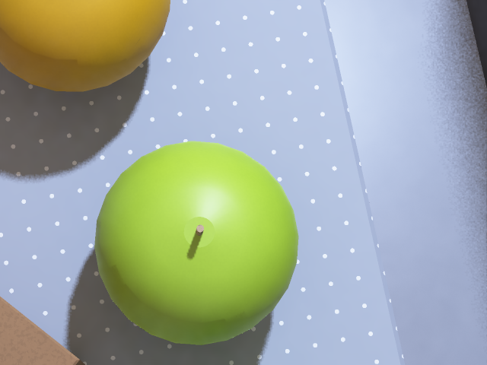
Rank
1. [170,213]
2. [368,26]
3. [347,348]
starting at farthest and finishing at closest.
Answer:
[368,26] > [347,348] > [170,213]

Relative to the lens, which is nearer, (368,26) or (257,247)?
(257,247)

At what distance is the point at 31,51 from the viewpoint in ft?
1.880

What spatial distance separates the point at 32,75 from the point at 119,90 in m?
0.051

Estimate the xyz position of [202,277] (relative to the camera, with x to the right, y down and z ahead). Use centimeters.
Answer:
(-1.4, 3.2, 55.4)

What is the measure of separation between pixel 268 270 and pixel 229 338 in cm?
3.2

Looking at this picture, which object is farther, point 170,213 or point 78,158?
point 78,158

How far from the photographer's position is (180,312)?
22.06 inches

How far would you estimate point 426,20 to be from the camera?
1.504 metres

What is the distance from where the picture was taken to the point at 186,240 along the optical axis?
0.554 meters

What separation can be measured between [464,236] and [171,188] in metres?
0.945

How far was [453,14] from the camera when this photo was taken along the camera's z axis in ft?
4.941

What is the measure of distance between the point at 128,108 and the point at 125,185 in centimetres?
6.4

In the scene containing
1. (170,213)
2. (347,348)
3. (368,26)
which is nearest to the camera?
(170,213)

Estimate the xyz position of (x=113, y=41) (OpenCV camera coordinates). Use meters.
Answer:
(-0.046, -0.050, 0.574)

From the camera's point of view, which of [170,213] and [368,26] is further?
[368,26]

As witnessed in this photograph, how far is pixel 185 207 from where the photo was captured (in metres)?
0.556

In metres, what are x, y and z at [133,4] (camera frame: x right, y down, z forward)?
(-0.039, -0.062, 0.573)

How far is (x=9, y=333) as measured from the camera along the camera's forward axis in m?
0.564

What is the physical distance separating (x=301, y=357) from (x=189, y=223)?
9.1 cm

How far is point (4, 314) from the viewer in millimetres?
565

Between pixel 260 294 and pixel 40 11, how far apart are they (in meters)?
0.124

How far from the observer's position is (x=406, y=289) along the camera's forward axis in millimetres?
1467
